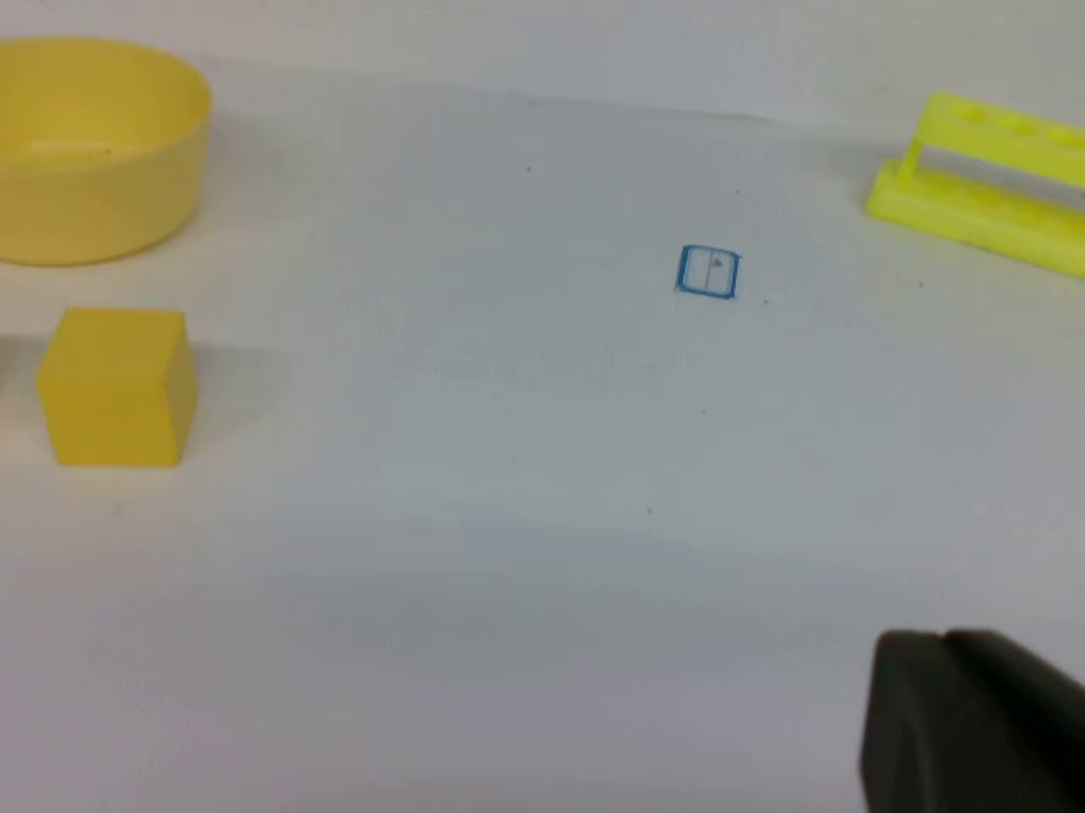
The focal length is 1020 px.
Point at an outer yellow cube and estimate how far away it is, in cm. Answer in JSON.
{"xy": [114, 376], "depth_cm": 30.5}
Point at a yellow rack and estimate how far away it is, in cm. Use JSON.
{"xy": [973, 212], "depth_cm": 47.9}
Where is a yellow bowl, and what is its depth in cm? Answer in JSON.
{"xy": [104, 119], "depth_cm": 46.4}
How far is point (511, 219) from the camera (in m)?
0.469
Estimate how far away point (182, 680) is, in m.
0.275
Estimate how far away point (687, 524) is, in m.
0.336
